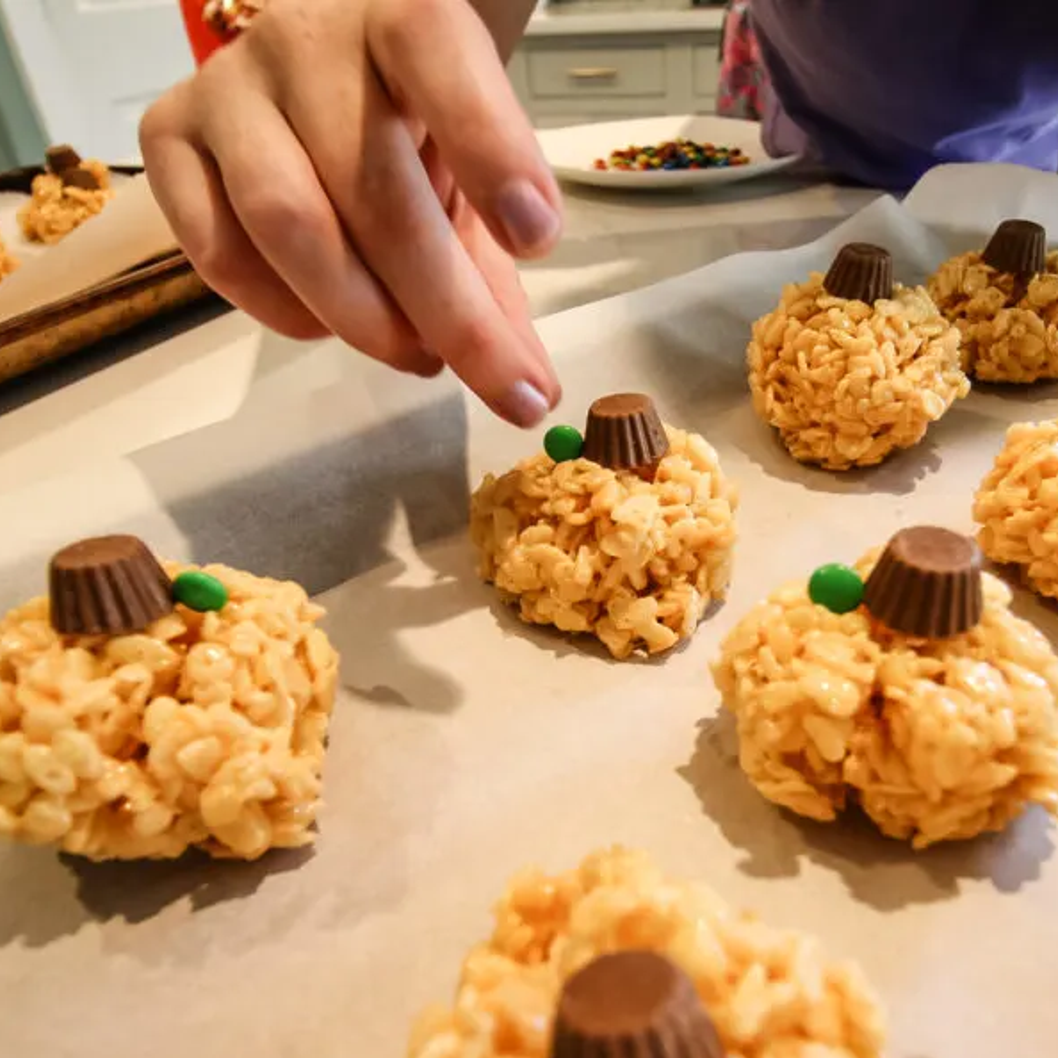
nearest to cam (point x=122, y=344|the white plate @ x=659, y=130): Point x=122, y=344.
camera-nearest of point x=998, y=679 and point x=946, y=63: Point x=998, y=679.
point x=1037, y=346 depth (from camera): 56.9 centimeters.
